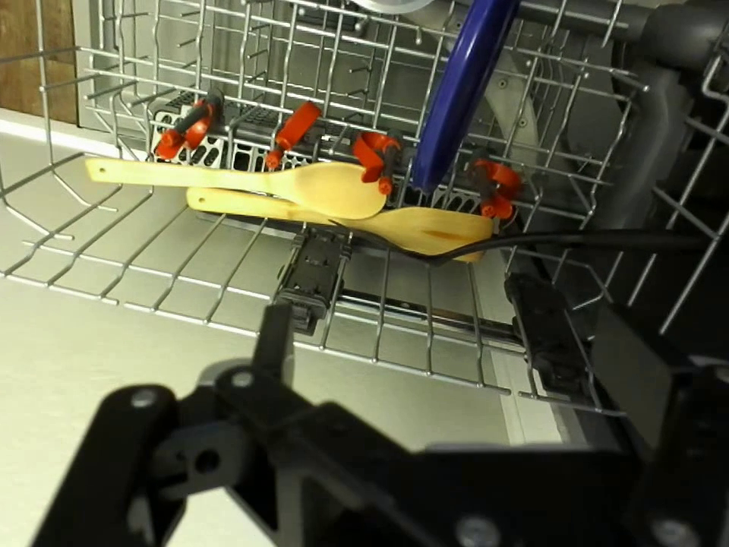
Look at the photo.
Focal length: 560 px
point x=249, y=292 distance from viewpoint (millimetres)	450
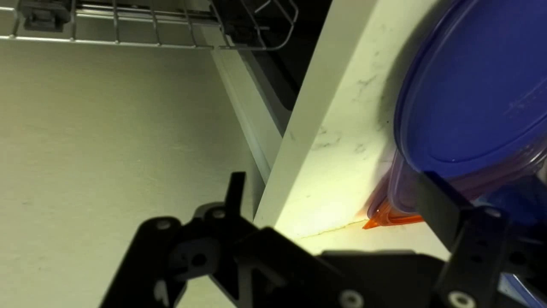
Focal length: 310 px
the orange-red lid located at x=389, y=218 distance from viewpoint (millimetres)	344
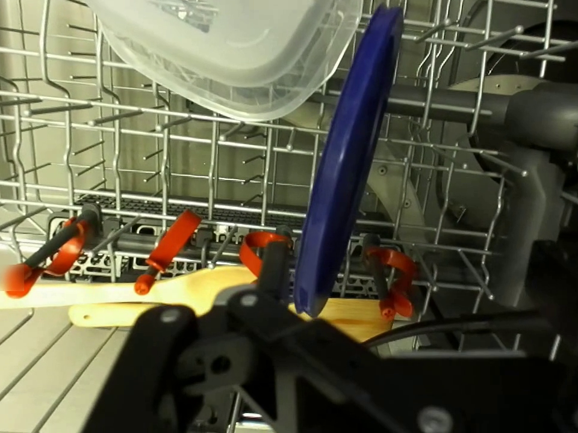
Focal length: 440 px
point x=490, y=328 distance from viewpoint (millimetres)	316
